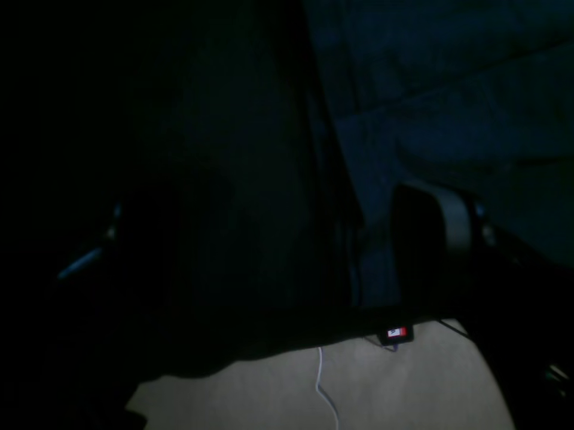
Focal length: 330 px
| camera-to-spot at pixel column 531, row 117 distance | 0.165 meters |
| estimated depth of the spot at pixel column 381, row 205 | 0.161 meters |
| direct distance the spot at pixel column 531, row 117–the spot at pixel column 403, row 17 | 0.084 meters |
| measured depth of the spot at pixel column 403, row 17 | 0.157 meters |
